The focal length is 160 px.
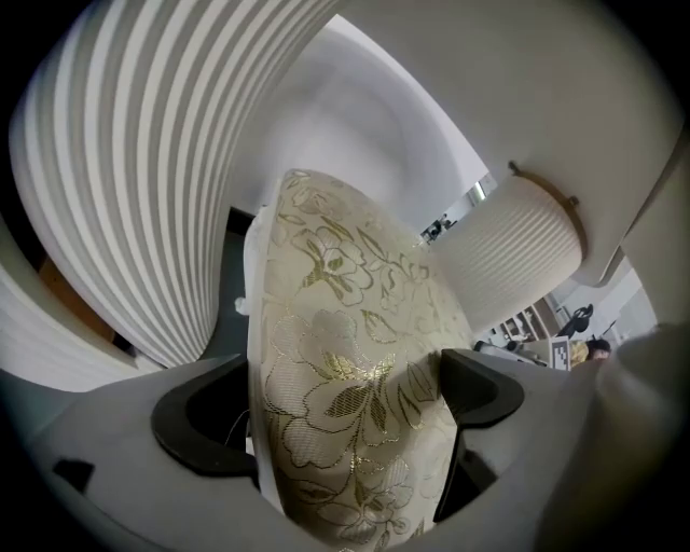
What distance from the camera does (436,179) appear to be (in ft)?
1.656

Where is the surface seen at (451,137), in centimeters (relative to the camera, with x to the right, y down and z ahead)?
(33.0, -43.4, 38.1)

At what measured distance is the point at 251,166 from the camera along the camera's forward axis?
1.309 feet

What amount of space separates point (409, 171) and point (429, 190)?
0.122m

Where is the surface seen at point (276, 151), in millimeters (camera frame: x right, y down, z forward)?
(-204, -342, 376)

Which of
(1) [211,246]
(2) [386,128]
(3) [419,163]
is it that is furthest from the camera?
(3) [419,163]

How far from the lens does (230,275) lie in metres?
0.469

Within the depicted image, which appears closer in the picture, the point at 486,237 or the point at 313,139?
the point at 486,237

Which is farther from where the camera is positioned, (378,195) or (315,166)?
(378,195)

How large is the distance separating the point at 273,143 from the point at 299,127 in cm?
8.5

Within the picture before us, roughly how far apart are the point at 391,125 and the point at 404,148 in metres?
0.082

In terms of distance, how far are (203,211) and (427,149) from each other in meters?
0.596

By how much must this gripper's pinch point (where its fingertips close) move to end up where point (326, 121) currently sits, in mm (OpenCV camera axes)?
(-67, -450, 224)

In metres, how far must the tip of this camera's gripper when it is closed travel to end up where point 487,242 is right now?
0.341

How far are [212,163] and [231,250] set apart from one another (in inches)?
20.00

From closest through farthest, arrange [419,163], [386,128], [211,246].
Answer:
[211,246] → [386,128] → [419,163]

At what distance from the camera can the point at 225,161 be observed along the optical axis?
130mm

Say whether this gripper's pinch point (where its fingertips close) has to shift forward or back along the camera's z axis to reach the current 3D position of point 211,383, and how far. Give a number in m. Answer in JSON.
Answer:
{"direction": "back", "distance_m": 0.066}

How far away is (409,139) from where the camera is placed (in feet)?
1.287

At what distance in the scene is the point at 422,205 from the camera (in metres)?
0.591

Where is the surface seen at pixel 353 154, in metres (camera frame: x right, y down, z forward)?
(0.013, -0.347, 0.419)

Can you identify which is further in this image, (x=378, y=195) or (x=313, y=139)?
(x=378, y=195)

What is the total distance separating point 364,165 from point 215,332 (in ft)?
2.129

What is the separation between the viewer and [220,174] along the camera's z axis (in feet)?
0.446

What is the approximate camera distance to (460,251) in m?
0.324

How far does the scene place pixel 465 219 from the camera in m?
0.328

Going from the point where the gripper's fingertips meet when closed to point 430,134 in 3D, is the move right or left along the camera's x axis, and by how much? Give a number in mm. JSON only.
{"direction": "right", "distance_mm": 243}
